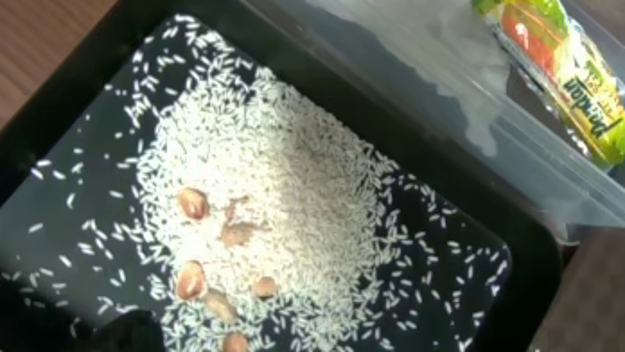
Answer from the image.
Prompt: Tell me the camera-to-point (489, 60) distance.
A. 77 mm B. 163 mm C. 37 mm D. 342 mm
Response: D

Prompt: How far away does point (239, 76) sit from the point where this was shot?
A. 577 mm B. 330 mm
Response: B

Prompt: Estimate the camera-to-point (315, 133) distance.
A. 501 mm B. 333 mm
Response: B

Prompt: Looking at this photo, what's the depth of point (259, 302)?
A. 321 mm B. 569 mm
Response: A

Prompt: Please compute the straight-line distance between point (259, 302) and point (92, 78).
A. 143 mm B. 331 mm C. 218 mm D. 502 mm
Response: A

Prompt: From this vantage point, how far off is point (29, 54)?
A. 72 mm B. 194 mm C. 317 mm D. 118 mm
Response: C

